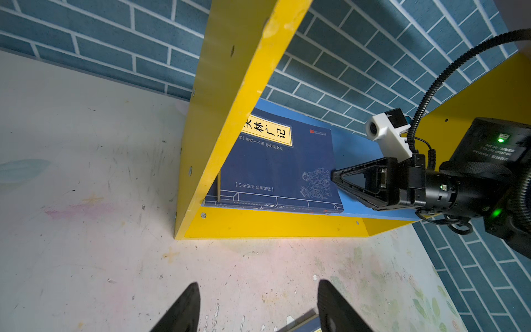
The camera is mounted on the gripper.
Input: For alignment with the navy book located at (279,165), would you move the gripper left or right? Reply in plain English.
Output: Easy: right.
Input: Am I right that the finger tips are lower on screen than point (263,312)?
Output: No.
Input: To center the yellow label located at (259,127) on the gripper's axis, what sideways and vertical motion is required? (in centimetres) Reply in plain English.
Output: Shift 0.3 centimetres to the right and 3.6 centimetres up.
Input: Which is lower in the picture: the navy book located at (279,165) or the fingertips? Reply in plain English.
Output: In the picture, the fingertips appear lower than the navy book located at (279,165).
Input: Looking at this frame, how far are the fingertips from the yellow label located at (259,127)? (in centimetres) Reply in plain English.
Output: roughly 19.5 centimetres
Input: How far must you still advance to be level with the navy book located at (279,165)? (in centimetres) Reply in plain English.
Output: Approximately 16.3 centimetres.
